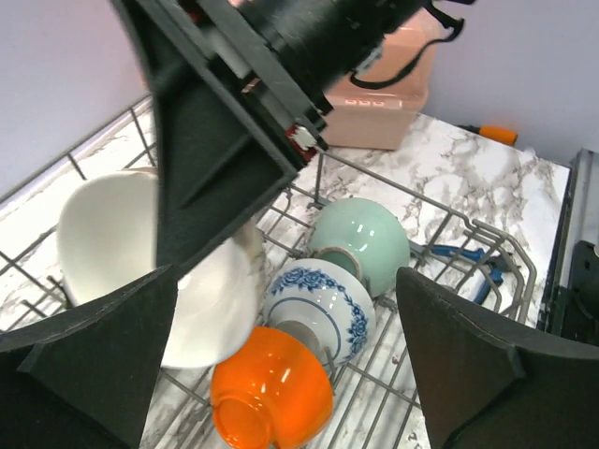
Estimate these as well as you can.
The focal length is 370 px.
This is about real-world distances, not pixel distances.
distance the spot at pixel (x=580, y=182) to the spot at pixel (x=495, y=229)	37.6 centimeters
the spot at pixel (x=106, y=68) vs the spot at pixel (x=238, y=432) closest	the spot at pixel (x=238, y=432)
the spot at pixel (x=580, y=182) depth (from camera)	60.0 centimeters
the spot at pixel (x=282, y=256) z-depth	50.4 centimeters
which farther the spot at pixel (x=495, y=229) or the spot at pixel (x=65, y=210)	the spot at pixel (x=495, y=229)
